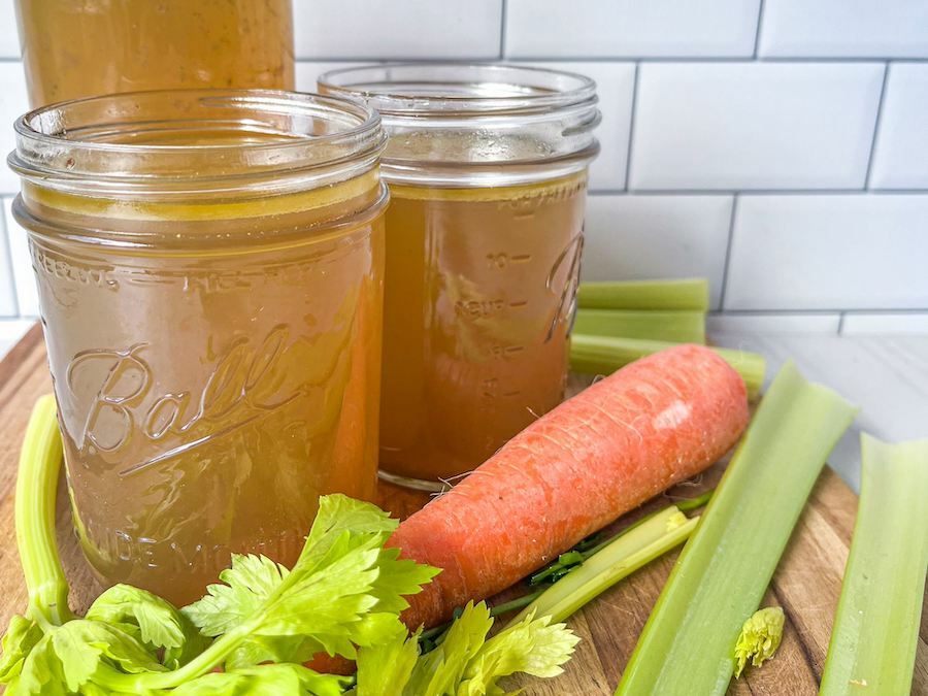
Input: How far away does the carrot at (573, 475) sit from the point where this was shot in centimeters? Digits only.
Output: 38.2
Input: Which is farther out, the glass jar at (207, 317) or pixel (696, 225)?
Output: pixel (696, 225)
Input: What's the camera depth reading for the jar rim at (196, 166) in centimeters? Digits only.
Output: 31.3
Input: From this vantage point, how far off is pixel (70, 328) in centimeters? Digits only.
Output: 32.0
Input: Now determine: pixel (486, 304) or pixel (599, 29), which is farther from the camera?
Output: pixel (599, 29)
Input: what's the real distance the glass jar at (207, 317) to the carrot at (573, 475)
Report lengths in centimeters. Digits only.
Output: 12.2
